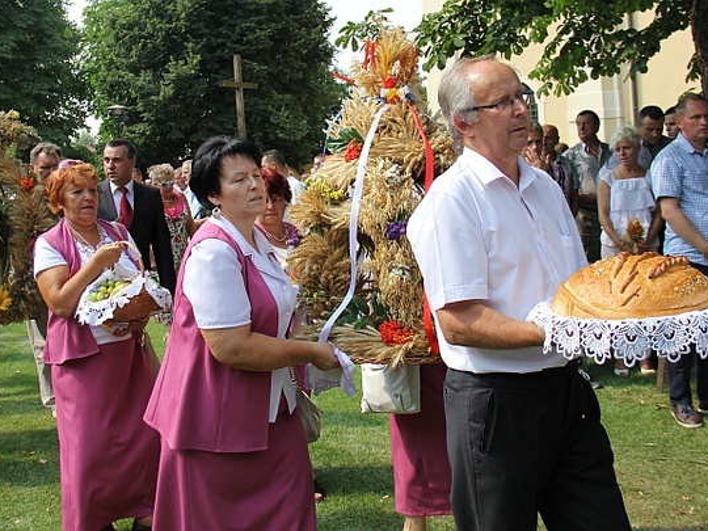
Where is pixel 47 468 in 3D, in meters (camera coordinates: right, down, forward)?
(-2.23, 1.48, 6.29)

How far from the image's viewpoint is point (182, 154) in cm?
3461

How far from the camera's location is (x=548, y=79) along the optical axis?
39.6 feet

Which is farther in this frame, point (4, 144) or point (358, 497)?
point (4, 144)

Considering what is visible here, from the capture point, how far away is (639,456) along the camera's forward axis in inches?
228

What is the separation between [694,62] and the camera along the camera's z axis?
38.8 ft

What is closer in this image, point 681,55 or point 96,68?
point 681,55

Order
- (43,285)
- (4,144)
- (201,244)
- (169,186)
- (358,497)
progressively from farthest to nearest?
(169,186) → (4,144) → (358,497) → (43,285) → (201,244)

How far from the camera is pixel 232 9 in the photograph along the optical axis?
1331 inches

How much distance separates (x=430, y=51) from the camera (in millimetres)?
11499

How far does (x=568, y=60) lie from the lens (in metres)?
11.3

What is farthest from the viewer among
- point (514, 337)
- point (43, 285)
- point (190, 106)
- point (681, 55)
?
point (190, 106)

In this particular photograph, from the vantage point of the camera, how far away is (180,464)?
3.37m

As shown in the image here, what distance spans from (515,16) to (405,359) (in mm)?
7784

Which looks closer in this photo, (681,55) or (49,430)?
(49,430)

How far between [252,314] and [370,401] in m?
1.17

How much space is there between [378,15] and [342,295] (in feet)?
5.30

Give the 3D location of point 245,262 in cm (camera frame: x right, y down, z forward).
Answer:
(-42, -1, 338)

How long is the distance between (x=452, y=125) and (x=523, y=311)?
689 millimetres

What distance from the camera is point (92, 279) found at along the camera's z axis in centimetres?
447

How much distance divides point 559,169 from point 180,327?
5.94 m

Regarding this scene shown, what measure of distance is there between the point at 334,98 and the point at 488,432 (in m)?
35.0

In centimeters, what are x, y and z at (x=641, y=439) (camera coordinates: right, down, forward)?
(201, 122, 614)
